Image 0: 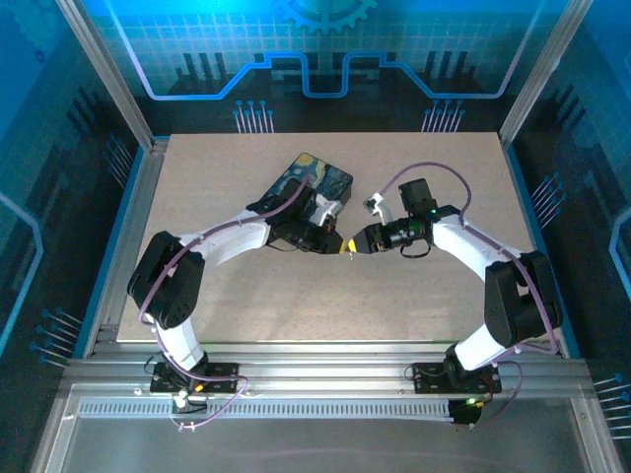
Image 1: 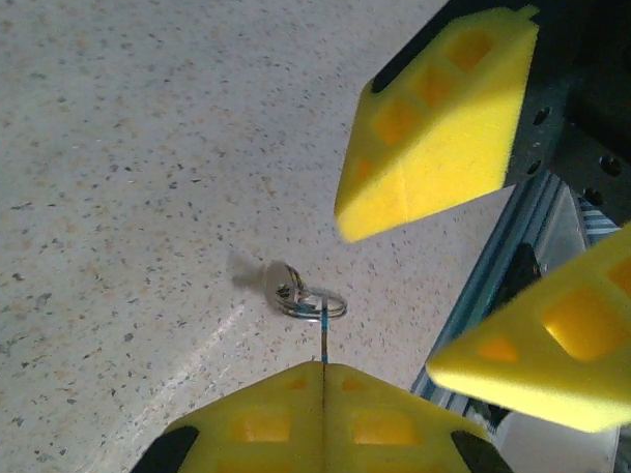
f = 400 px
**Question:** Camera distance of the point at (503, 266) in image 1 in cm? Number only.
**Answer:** 43.1

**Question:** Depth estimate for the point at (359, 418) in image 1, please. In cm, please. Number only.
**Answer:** 6.8

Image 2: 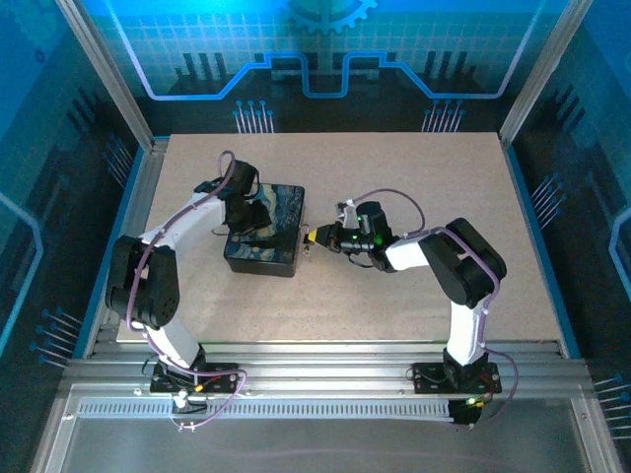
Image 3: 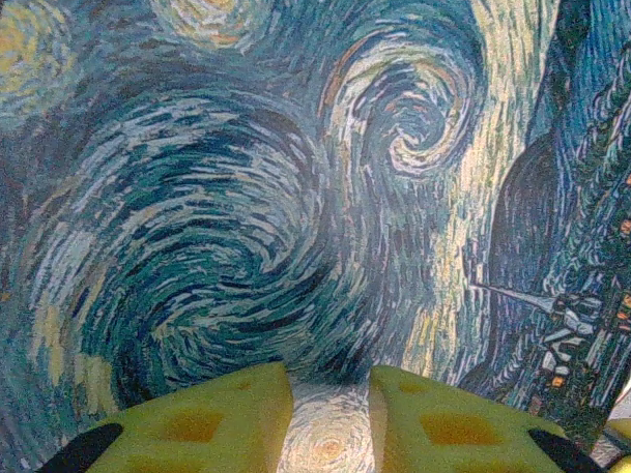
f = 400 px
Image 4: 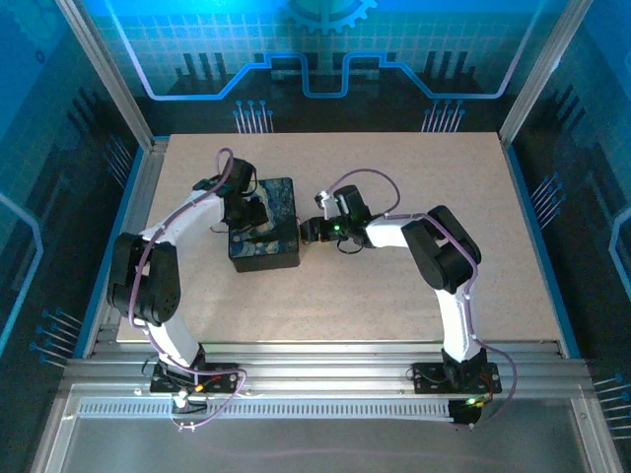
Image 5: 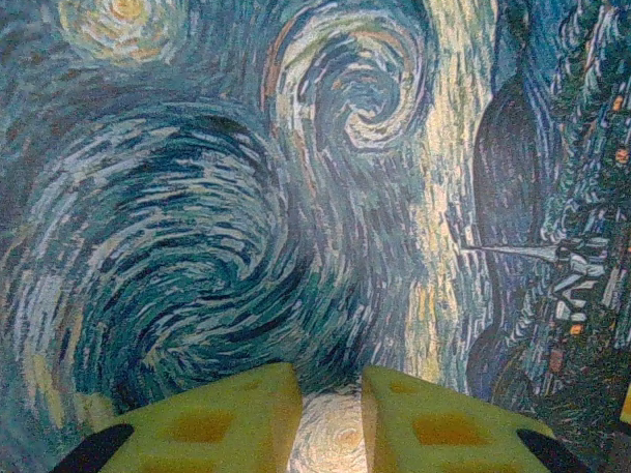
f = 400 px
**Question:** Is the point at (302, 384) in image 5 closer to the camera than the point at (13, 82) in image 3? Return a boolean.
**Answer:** False

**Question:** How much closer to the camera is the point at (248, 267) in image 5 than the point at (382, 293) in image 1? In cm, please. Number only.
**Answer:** 21.3

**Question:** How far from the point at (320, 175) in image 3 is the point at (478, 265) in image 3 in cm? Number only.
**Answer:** 4.7

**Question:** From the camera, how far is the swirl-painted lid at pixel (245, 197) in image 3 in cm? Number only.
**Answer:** 7.7

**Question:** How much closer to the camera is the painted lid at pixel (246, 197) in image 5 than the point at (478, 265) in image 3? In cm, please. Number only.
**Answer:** 2.2

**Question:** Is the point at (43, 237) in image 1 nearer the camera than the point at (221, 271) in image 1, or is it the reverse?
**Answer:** point at (43, 237) in image 1

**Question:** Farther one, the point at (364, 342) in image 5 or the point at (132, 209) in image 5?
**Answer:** point at (364, 342) in image 5

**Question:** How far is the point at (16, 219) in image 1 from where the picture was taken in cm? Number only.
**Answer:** 14.9

